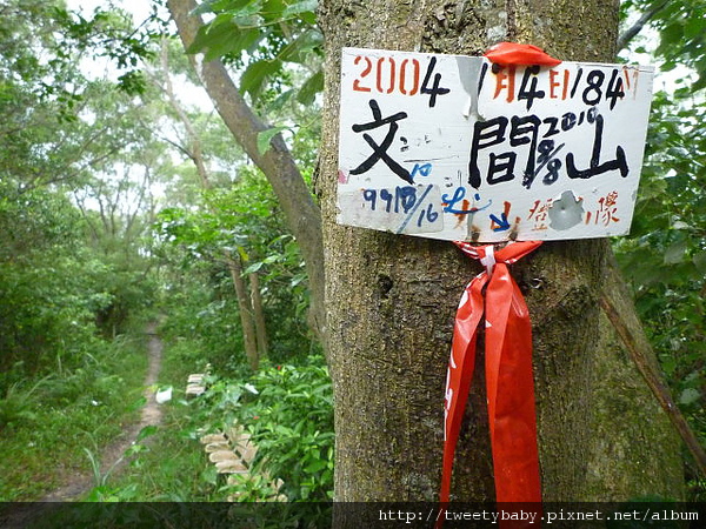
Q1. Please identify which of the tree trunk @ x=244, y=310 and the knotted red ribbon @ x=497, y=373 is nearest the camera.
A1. The knotted red ribbon

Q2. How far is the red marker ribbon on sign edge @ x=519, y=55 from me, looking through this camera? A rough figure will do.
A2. 66 cm

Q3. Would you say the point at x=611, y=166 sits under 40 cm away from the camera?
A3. Nope

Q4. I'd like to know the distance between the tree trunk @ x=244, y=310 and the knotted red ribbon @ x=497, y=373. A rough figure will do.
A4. 401 cm

